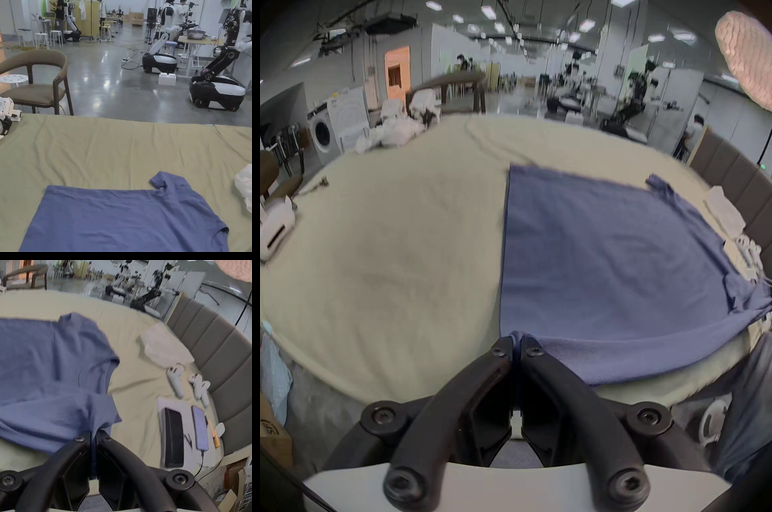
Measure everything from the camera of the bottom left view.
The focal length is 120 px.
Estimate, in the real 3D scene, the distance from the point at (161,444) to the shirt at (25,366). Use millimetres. The distance is about 384 millimetres.
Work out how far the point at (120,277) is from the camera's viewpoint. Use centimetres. 274.5 centimetres, roughly.
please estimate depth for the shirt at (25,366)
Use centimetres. Around 21.6 centimetres.
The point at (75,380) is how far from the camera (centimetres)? That's 26.2 centimetres.
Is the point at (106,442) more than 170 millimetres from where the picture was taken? No.
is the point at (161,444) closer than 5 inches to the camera No.
